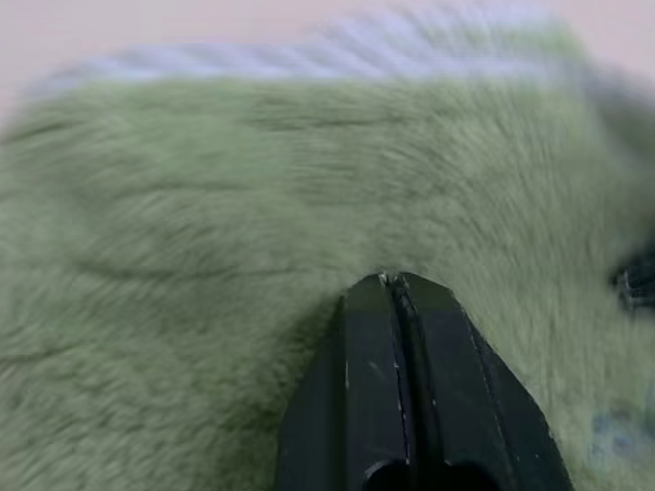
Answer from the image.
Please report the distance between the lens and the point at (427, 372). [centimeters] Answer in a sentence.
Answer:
The point at (427, 372) sits 7 cm from the camera.
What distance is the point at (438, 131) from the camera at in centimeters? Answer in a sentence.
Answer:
The depth of the point at (438, 131) is 11 cm.
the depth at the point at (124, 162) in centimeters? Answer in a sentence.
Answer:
Relative to the camera, the point at (124, 162) sits at a depth of 9 cm.
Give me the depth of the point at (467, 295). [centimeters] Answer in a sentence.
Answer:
The camera sees the point at (467, 295) at a depth of 10 cm.
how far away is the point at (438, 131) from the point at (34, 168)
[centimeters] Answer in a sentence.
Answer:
The point at (438, 131) lies at a distance from the point at (34, 168) of about 7 cm.
